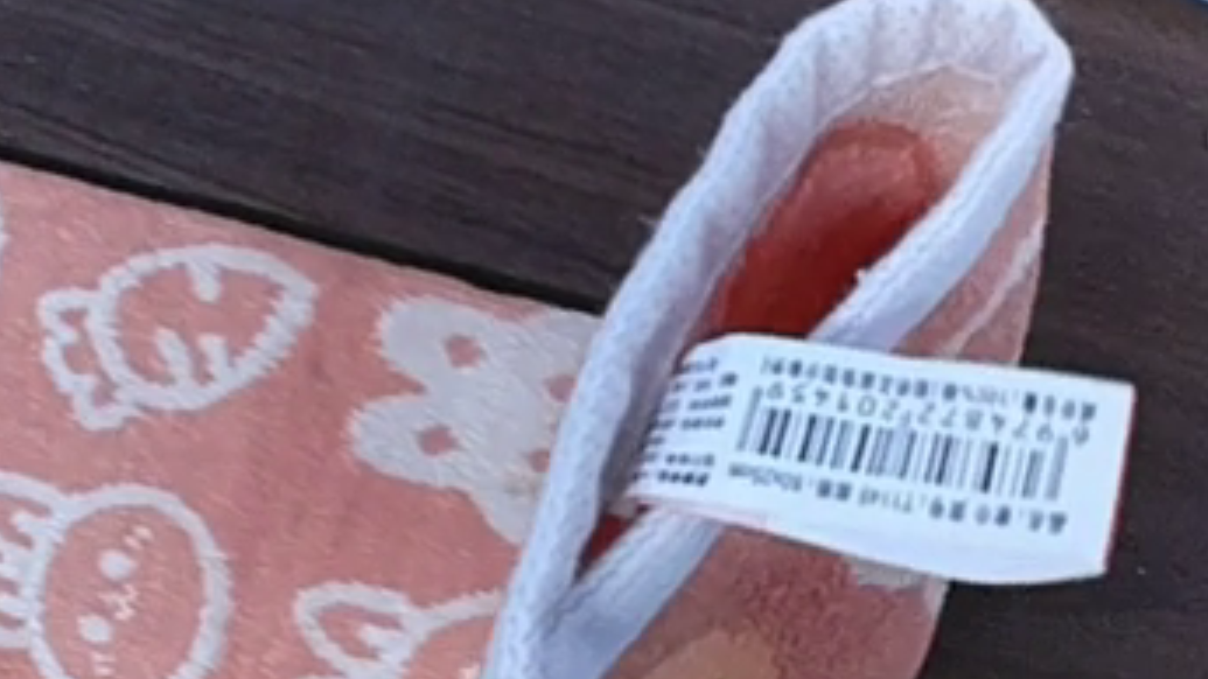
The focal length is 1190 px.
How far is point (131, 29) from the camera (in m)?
0.272
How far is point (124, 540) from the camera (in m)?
0.234
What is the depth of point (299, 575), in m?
0.232
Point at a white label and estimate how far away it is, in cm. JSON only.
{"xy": [964, 470], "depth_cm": 7.8}
